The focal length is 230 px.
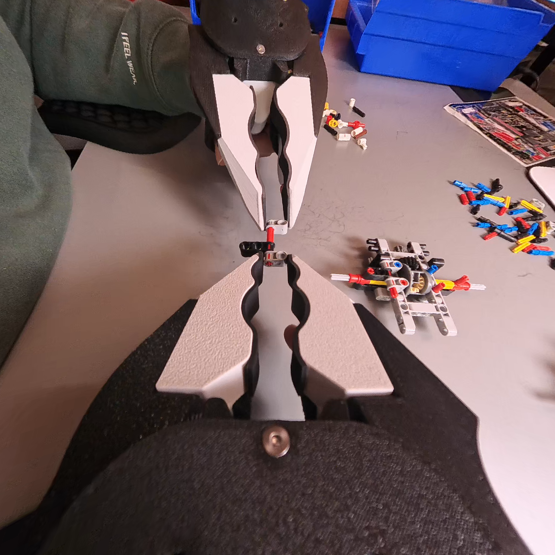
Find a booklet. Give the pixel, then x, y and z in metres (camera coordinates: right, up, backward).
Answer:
(507, 129), at (0.372, 0.239, -0.376)

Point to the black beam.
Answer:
(255, 247)

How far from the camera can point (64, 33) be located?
0.22 m

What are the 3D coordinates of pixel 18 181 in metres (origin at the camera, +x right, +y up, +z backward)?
(-0.188, 0.069, -0.169)

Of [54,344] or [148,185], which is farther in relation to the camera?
[148,185]

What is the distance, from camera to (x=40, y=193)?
184 millimetres

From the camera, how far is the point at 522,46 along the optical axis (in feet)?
1.25

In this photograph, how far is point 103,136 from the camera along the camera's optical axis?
24.8 cm

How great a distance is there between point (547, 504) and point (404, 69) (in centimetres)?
58.9

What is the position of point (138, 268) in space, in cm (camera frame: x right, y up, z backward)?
(-11.2, 0.7, -18.7)

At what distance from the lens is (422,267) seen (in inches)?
7.80

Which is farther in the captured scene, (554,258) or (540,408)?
(554,258)

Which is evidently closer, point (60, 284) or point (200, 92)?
point (200, 92)

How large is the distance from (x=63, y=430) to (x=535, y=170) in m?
0.56

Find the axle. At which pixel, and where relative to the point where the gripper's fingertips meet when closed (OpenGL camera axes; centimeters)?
(270, 234), offset (-0.5, 1.5, -0.7)

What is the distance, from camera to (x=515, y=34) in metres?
0.37

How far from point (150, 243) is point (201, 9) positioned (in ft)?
0.53

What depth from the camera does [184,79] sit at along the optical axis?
0.23 m

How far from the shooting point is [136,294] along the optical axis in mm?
176

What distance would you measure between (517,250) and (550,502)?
205mm
